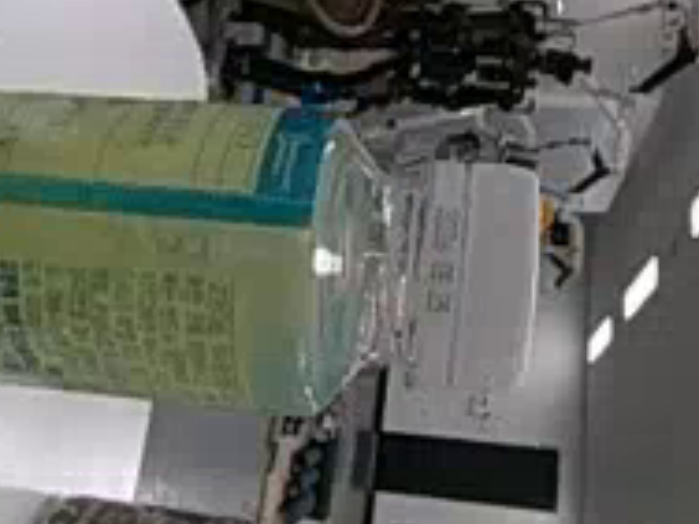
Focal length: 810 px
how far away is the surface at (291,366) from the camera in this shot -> The depth is 13 centimetres.
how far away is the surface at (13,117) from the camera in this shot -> The depth is 13 centimetres.
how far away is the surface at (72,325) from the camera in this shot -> The depth is 13 centimetres.
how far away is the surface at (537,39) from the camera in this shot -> The depth is 284 centimetres.
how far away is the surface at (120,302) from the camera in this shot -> The depth is 12 centimetres.
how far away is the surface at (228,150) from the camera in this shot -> The depth is 12 centimetres.
